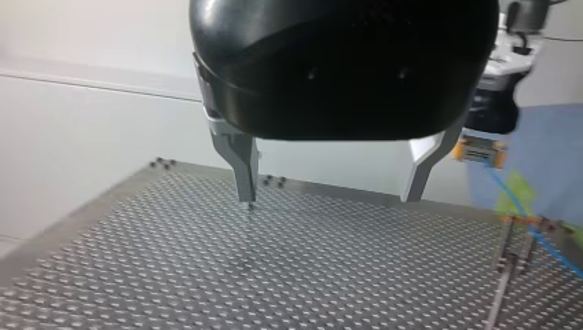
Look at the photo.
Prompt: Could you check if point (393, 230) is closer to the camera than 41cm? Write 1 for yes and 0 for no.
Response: 0

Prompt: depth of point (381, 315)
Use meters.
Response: Its depth is about 0.50m.

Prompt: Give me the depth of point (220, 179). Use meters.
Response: Close to 0.83m.

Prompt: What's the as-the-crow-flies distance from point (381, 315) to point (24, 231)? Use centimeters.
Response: About 171cm apart.

